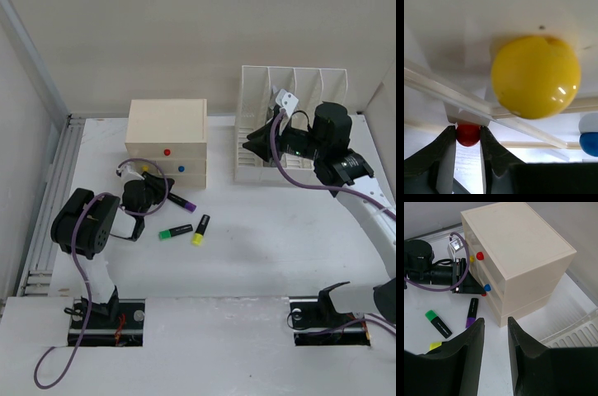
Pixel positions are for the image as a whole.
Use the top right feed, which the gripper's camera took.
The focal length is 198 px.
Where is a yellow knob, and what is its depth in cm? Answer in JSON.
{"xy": [535, 76], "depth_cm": 4.1}
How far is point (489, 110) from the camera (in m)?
0.090
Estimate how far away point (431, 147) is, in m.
0.100
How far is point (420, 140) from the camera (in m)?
0.160
